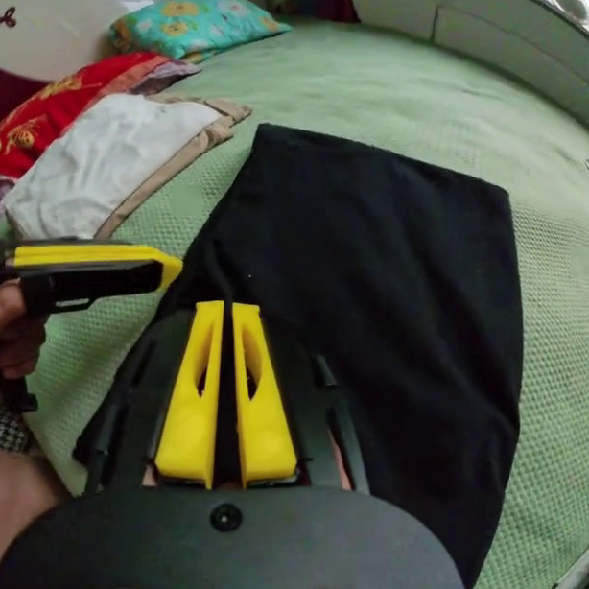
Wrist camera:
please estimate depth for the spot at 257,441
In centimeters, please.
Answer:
around 6.2 centimeters
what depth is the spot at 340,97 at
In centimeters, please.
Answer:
around 37.1 centimeters
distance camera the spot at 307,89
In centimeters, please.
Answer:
around 39.3 centimeters
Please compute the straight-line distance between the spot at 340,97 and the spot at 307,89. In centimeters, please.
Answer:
around 6.4 centimeters
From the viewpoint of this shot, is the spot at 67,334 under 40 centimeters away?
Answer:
yes
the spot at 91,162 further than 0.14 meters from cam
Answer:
yes
